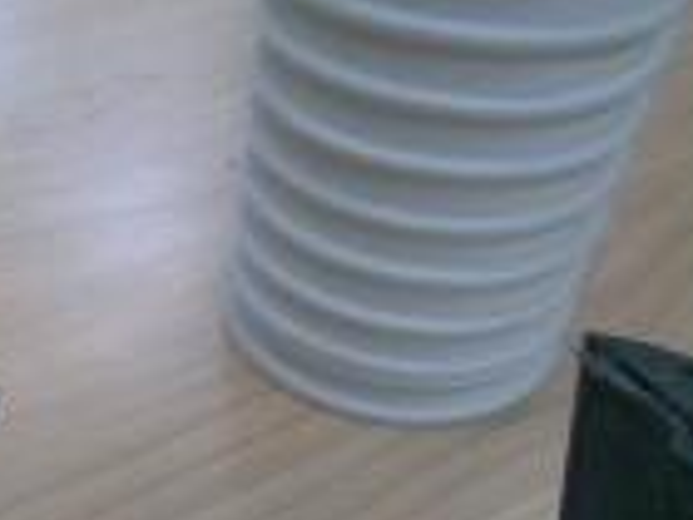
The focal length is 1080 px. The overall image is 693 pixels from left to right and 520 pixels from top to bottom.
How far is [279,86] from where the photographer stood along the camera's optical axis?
0.23 meters

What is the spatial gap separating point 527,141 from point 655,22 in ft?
0.10

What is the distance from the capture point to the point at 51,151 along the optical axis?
333mm

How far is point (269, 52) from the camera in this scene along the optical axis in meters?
0.23

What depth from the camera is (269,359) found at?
259 mm

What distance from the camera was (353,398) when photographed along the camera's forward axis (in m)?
0.25

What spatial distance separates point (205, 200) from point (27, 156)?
0.196ft

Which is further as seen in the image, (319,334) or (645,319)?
(645,319)

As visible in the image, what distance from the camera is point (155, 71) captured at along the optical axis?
1.260ft

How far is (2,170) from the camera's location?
0.32m

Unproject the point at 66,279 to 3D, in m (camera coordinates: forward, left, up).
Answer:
(0.283, 0.076, -0.005)

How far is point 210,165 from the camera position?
1.111ft

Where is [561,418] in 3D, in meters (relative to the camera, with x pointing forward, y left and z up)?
(0.270, -0.050, -0.039)

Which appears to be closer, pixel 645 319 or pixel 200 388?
pixel 200 388

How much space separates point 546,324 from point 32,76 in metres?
0.21

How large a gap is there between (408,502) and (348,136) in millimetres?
81

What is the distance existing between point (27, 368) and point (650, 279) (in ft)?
0.58

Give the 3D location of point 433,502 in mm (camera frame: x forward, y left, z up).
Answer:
(240, -18, -54)

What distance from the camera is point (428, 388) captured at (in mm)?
252

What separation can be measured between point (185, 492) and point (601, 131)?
0.11 metres

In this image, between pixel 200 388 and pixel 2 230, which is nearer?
pixel 200 388
